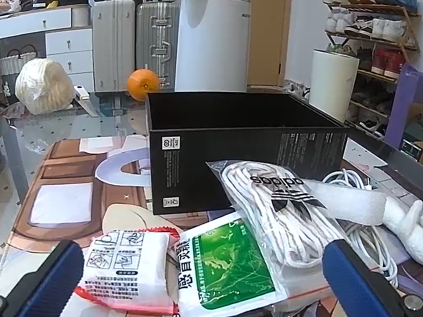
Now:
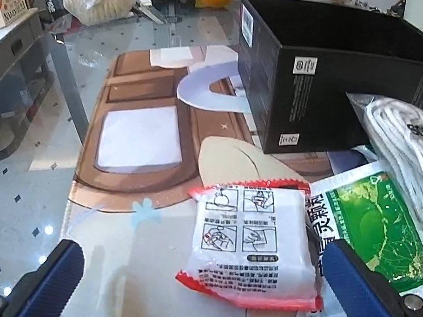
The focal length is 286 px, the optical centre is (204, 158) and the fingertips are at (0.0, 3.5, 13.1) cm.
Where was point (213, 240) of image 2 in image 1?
[95, 261]
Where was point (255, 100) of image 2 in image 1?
[149, 175]
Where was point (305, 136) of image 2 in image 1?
[184, 199]
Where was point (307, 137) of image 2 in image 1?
[187, 200]
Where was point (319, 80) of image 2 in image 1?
[185, 153]
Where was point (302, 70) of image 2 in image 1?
[169, 146]
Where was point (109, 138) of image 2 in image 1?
[40, 204]
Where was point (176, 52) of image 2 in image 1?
[100, 141]
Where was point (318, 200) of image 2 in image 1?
[185, 241]
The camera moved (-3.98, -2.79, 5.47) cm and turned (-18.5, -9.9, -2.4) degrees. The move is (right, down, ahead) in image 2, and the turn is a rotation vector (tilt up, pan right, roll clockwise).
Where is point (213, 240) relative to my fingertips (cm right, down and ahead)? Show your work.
Same point in image 1: (95, 261)
Lens distortion: too large to triangulate
Depth ≈ 11.4 cm
Right of the camera = (x − centre x) × depth / focal length = (213 − 204) × 11.4 / 286 = 0.4 cm
Down from the camera = (y − centre y) × depth / focal length = (240 − 158) × 11.4 / 286 = 3.3 cm
Offset = (right, down, depth) − fingertips = (0.4, 3.3, 11.4) − (0.0, 3.5, 13.1) = (0.4, -0.2, -1.7) cm
Is that point where the fingertips would close? yes
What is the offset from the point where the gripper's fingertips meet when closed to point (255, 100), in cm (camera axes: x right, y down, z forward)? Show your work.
Same point in image 1: (149, 175)
Lens distortion: small
Corrected for the turn = (149, 175) rotated by (18.5, 9.9, 2.4) degrees = (200, 80)
Parallax in x = 200 − 255 = -55 px
Pixels from centre = 200 − 204 = -4 px
Depth = (focal length × move right − pixels from centre × move ahead) / parallax = (286 × (-3.98) − (-4) × 5.47) / (-55) = (-1138.28 − (-21.88)) / (-55) = -1116.4 / (-55) = 20.3 cm
Right of the camera ≈ 3.8 cm
Down from the camera ≈ -4.2 cm
Offset = (right, down, depth) − fingertips = (3.8, -4.2, 20.3) − (0.0, 3.5, 13.1) = (3.8, -7.7, 7.2) cm
Is that point where the fingertips would close? no
